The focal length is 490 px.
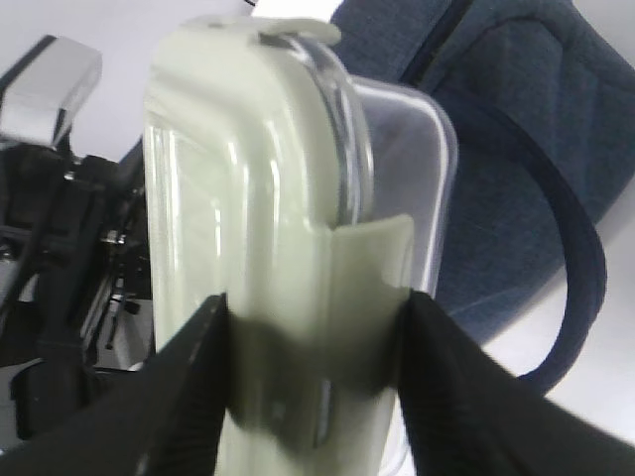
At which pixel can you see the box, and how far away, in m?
[248,227], 0.100 m

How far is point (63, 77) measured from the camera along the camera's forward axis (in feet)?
0.890

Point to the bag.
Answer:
(516,119)

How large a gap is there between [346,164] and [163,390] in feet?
0.164

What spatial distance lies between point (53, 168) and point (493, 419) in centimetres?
27.8

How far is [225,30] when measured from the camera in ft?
0.360

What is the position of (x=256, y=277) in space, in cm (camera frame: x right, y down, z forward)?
(-1.3, 1.2, 10.1)

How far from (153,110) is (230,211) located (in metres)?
0.052

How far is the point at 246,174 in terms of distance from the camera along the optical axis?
3.85 inches

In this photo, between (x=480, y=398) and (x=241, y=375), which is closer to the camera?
(x=480, y=398)

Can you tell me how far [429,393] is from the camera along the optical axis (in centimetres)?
8.9

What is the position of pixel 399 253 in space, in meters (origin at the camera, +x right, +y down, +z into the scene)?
(0.016, 0.007, 0.100)

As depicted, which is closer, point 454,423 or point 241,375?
point 454,423

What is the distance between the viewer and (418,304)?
0.346 ft

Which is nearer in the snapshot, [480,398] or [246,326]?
[480,398]

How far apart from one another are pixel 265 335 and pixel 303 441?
2.6cm

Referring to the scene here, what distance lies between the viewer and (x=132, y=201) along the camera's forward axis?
0.293 metres

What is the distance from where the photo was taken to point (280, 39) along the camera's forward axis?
0.326ft

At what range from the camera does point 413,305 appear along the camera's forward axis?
106 millimetres
